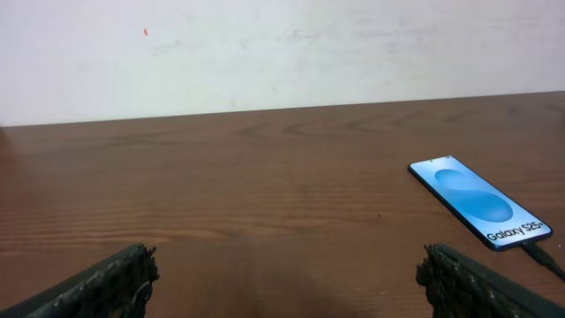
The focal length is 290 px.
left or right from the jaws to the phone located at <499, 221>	right
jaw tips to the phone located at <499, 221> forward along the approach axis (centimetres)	17.9
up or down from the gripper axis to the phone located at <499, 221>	down
